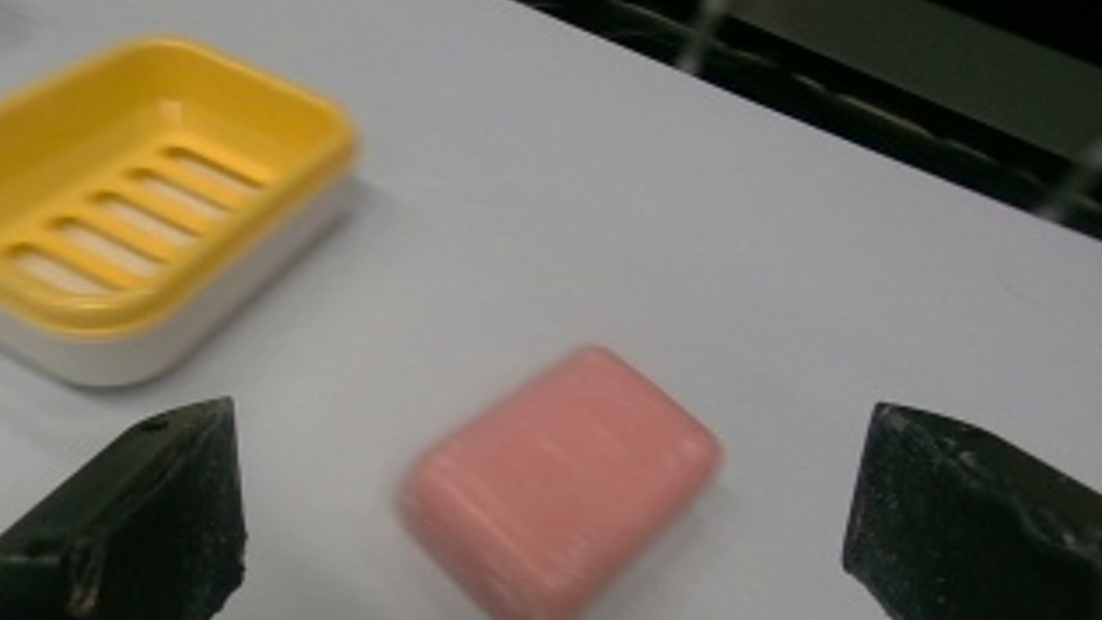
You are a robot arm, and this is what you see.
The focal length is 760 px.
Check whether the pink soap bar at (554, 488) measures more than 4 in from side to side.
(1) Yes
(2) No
2
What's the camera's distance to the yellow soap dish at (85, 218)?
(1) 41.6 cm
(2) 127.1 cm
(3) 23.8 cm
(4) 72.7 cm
3
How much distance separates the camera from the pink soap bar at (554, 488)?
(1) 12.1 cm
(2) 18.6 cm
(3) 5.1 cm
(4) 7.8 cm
2
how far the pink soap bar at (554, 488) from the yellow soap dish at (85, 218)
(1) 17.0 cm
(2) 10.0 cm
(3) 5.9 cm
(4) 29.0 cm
1
